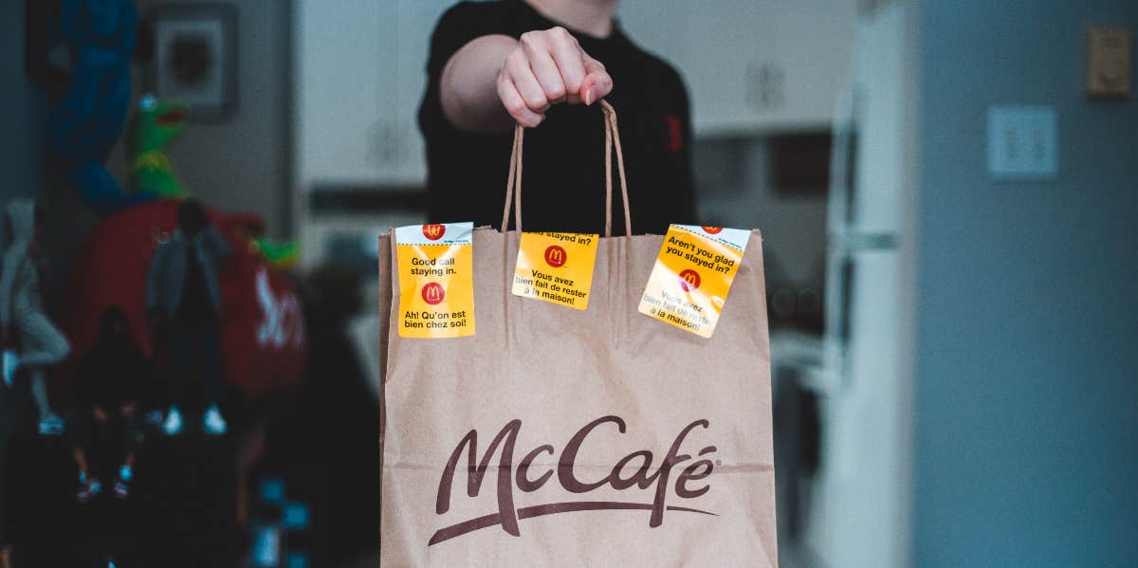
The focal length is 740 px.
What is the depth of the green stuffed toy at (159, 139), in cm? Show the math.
Edges: (154, 95), (158, 197)
Real size ~ 17.4 cm
Size in the image = sqrt((158 - 154)**2 + (197 - 95)**2) = 102 px
Depth = focal length * real size / size in the image = 740 * 17.4 / 102 = 126.2 cm
